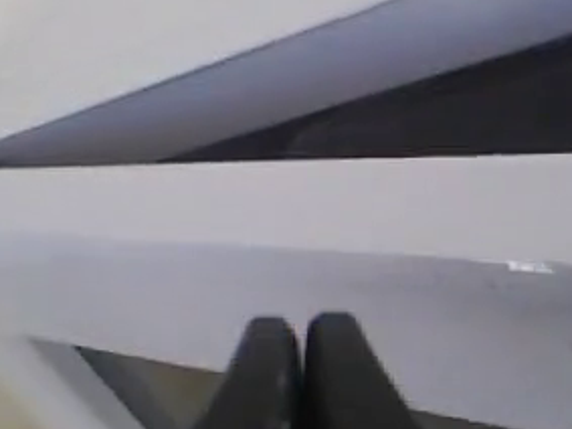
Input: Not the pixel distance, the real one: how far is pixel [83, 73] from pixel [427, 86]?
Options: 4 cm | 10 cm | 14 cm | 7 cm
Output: 14 cm
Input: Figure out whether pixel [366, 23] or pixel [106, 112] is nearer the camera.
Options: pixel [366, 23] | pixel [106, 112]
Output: pixel [366, 23]
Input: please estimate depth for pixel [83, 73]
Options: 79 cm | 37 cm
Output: 37 cm
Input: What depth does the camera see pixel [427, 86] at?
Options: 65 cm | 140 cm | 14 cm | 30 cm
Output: 30 cm
